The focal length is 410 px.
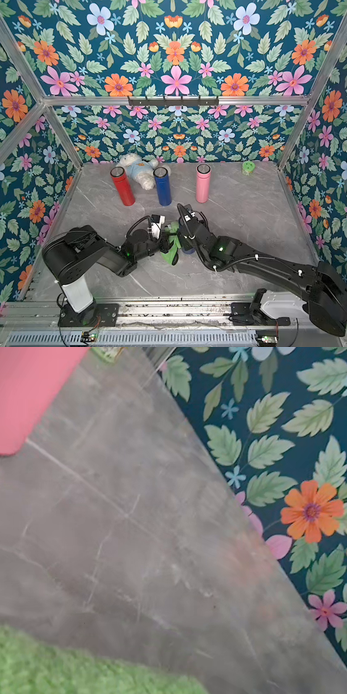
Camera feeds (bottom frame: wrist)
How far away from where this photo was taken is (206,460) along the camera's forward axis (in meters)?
0.64

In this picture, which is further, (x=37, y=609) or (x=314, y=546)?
(x=314, y=546)

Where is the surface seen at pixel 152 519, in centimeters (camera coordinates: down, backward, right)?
(0.1, -39.5, -2.2)

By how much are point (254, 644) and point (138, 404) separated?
325 millimetres

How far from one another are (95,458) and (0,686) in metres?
0.32

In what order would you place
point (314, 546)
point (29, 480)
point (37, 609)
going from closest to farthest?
point (37, 609)
point (29, 480)
point (314, 546)

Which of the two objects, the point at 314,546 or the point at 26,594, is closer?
the point at 26,594

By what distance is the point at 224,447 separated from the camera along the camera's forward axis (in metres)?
0.72

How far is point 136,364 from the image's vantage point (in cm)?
67.1

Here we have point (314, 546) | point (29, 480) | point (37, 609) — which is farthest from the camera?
point (314, 546)

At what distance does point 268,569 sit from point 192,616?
0.25 m

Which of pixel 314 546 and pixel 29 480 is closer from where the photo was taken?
pixel 29 480

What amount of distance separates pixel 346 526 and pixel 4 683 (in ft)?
2.02

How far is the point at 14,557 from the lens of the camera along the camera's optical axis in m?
0.23

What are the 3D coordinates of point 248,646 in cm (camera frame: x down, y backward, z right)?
(11.4, -38.7, 7.0)

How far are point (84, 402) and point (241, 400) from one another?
1.121 ft

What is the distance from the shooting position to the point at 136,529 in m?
0.36

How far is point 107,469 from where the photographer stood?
38.5cm

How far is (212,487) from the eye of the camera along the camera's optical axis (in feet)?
1.95

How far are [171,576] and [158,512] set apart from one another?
0.08m

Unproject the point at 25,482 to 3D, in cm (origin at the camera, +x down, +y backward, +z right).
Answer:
(-2.2, -28.0, -10.1)

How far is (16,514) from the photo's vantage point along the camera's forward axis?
252 mm

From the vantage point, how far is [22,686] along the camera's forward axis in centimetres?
6.8
